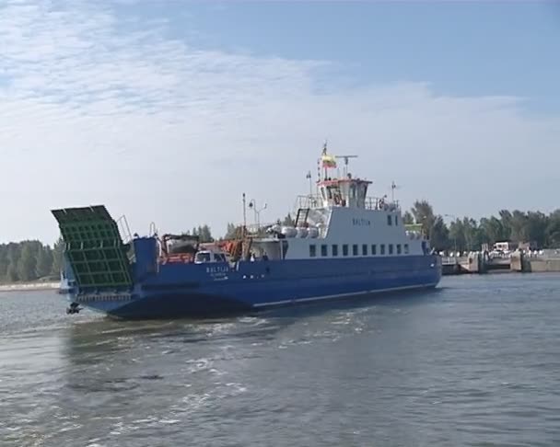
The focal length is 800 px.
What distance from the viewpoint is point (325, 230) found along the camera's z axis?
4416cm

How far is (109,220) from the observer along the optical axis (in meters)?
32.0

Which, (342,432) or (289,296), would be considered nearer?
(342,432)

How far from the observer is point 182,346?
81.2 feet

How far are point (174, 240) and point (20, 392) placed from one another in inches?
799

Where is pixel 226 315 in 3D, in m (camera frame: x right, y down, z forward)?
(-2.44, 4.16, 36.50)

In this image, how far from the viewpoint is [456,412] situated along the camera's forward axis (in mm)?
13922

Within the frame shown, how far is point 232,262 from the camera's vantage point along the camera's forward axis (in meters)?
36.4

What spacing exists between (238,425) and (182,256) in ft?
73.3

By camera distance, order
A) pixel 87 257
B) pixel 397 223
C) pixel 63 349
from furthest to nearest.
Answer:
pixel 397 223 → pixel 87 257 → pixel 63 349

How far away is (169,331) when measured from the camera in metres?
29.7

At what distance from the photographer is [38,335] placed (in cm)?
3212

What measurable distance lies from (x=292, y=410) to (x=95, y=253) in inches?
784

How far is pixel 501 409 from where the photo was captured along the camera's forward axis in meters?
14.0

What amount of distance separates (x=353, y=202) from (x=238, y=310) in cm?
1443

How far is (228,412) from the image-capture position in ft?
48.5

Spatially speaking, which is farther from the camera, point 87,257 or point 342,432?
point 87,257

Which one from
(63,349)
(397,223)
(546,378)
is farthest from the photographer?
(397,223)

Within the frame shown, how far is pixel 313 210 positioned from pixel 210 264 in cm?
1285

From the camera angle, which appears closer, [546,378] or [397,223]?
[546,378]

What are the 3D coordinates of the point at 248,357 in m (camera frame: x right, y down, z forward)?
(-0.86, 3.62, 21.75)

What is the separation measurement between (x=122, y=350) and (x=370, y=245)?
25771 mm

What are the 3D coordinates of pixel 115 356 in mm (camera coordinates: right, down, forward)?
(-4736, 3834, 23188)
